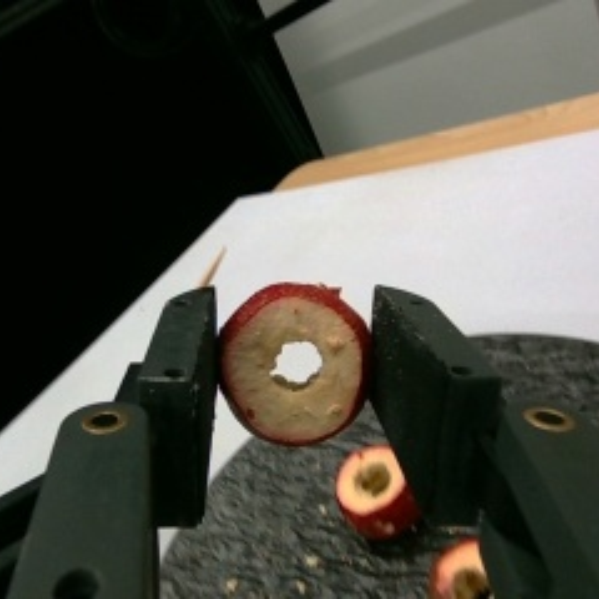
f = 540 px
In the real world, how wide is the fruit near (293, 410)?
The true width of the fruit near (293, 410) is 0.9 inches.
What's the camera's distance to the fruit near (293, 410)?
The range from the camera to the fruit near (293, 410) is 3.4 inches.
